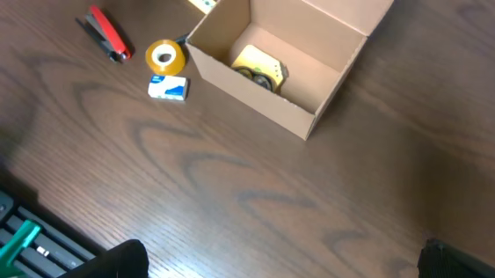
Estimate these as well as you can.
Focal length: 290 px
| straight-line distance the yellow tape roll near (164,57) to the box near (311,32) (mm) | 231 |
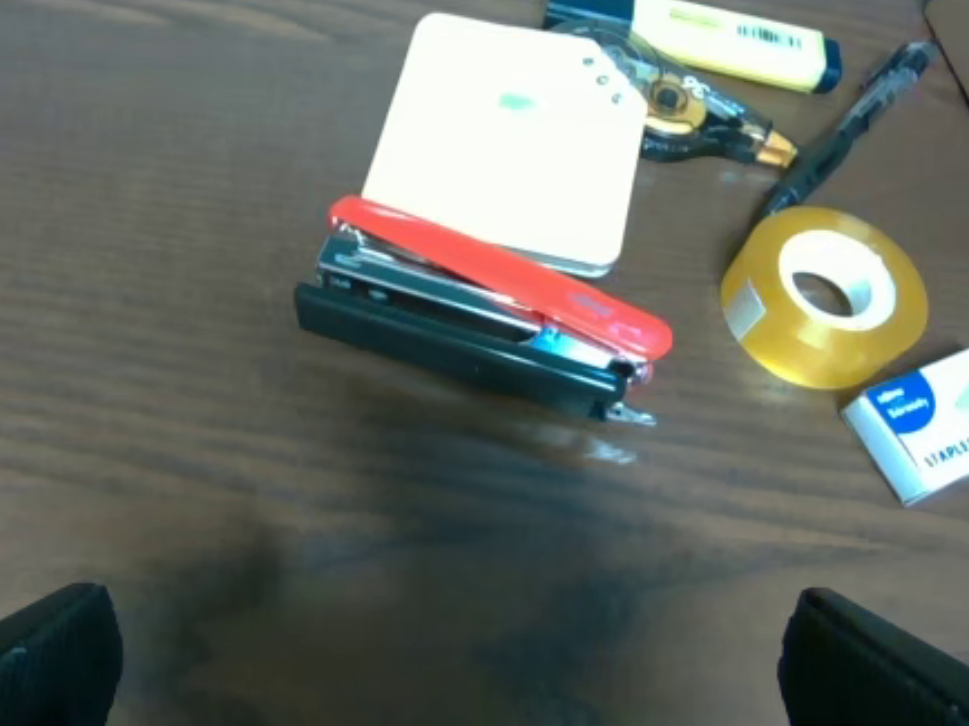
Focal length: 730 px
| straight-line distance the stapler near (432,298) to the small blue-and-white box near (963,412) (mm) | 150 |
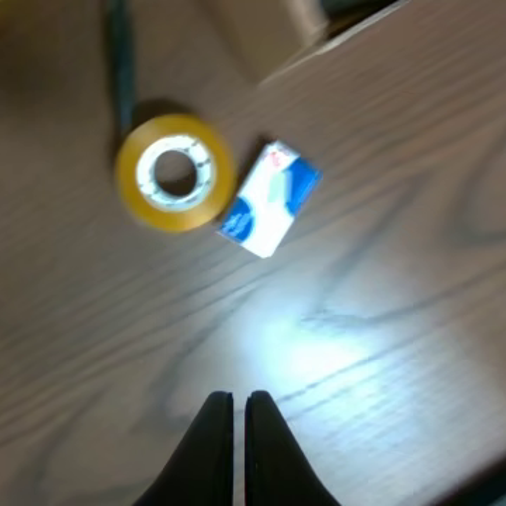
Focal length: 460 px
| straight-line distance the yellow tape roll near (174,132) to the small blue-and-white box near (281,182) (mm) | 57 |
